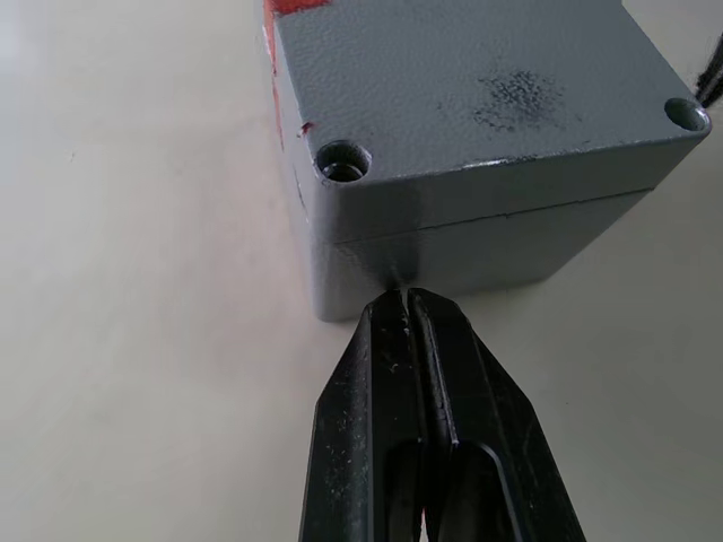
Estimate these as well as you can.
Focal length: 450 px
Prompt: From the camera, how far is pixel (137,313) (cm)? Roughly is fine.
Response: 11 cm.

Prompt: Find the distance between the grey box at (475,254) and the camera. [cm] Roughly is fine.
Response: 9 cm.

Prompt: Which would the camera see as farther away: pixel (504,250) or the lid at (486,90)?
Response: Pixel (504,250).

